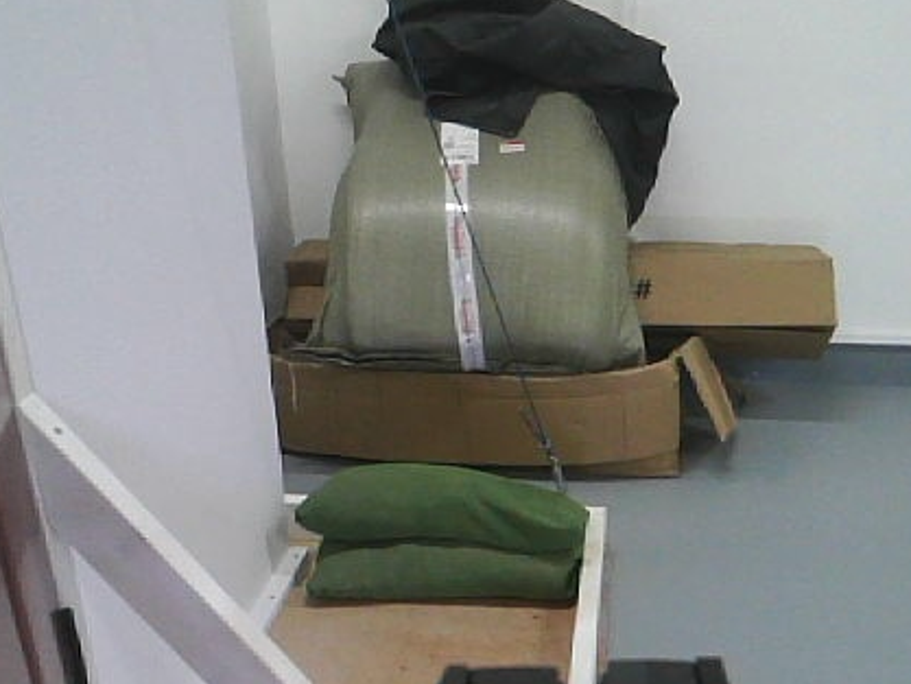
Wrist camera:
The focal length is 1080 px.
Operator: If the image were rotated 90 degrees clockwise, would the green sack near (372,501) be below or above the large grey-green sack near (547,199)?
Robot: above
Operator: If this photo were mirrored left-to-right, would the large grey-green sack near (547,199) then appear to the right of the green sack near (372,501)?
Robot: no
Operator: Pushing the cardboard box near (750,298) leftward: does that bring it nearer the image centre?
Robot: yes
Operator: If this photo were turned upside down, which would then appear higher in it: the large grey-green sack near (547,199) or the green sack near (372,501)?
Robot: the green sack
